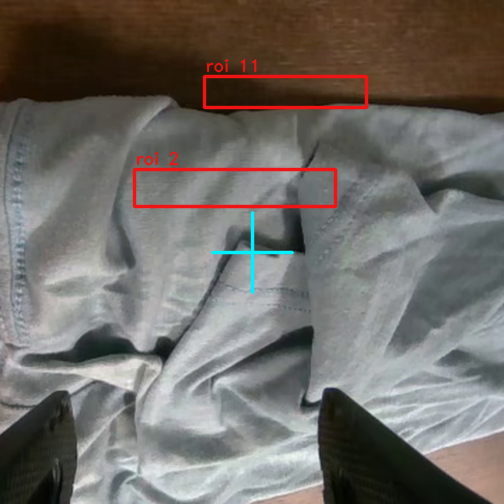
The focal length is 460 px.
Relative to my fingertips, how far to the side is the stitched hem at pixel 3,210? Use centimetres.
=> Left 5.1 centimeters
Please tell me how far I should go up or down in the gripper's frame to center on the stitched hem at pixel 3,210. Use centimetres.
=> Up 3.0 centimeters
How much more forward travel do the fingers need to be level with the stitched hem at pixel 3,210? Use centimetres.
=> 4.1 centimeters
